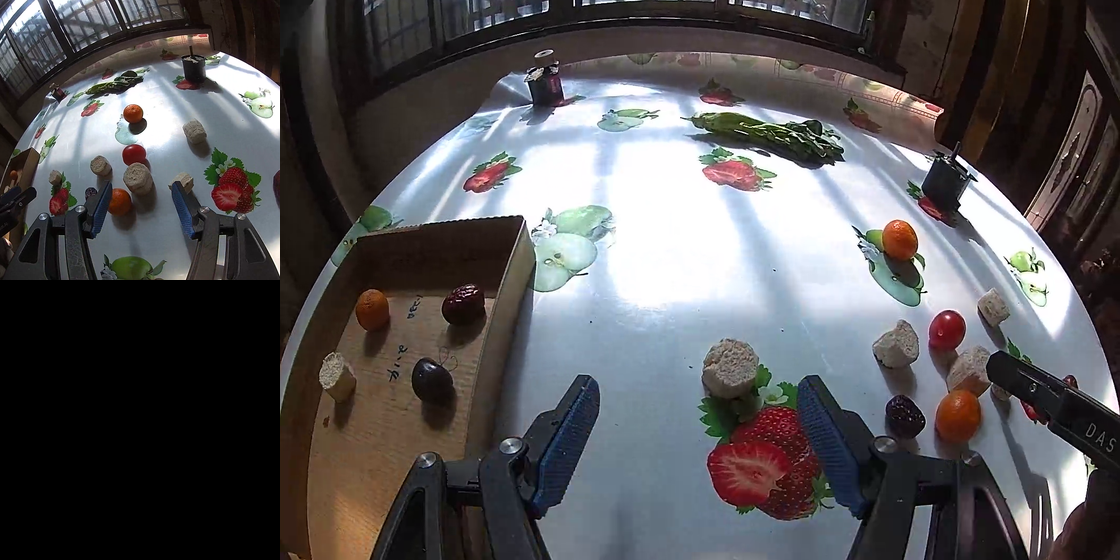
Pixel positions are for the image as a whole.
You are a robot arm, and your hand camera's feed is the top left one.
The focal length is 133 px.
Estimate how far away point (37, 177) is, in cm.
24.3
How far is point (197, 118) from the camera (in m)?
0.201
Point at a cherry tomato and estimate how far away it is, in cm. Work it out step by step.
Pixel: (134, 154)
Edge pixels: (122, 156), (145, 152)
Apparent size = sqrt((145 - 122)**2 + (156 - 152)**2) = 23 px
Real size ~ 3.1 cm
Depth = focal length * real size / apparent size = 133 * 3.1 / 23 = 17.9 cm
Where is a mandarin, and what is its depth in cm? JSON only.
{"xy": [120, 201], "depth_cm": 13.4}
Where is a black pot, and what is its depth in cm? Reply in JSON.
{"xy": [194, 68], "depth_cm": 24.5}
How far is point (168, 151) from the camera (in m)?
0.182
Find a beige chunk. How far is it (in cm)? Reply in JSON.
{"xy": [138, 179], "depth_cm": 13.9}
